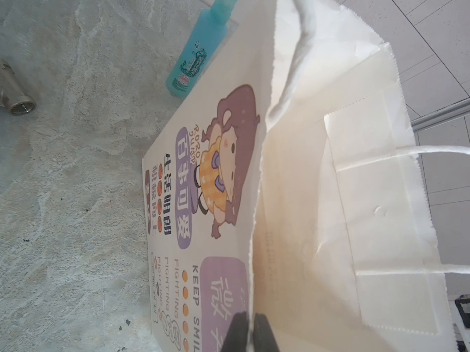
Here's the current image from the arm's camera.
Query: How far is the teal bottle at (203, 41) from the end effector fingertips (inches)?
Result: 11.1 inches.
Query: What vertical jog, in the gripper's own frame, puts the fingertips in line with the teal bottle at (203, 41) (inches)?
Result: 4.2 inches up.
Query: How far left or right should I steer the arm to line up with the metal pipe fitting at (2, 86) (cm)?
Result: 24.3 centimeters to the left.
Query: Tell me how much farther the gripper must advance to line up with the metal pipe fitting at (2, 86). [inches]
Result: 7.7 inches.
